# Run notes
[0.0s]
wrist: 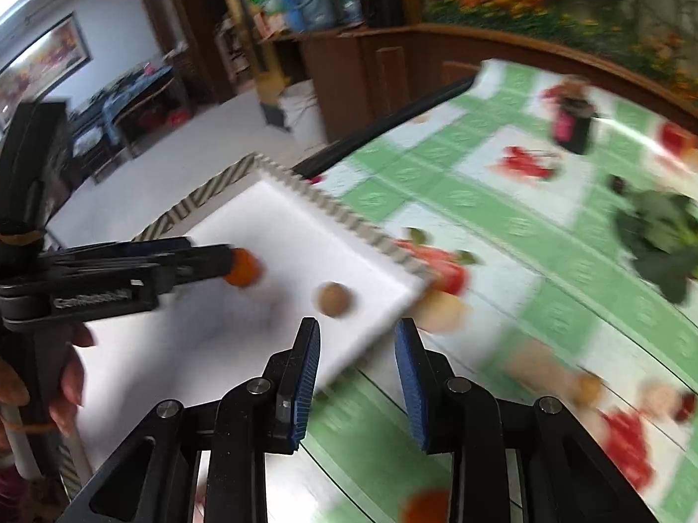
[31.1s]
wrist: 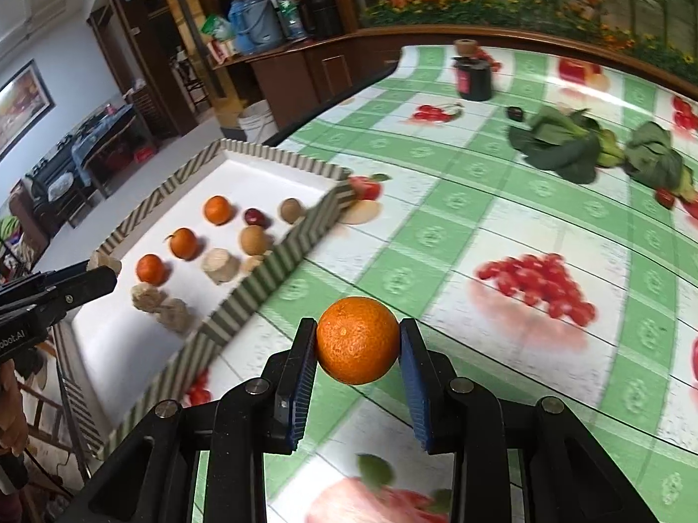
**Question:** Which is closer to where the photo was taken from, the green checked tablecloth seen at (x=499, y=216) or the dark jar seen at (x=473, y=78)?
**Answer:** The green checked tablecloth

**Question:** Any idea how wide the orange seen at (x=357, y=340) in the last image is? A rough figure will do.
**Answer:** 3 cm

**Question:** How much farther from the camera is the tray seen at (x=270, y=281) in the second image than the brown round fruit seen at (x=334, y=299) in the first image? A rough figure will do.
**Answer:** 4 cm

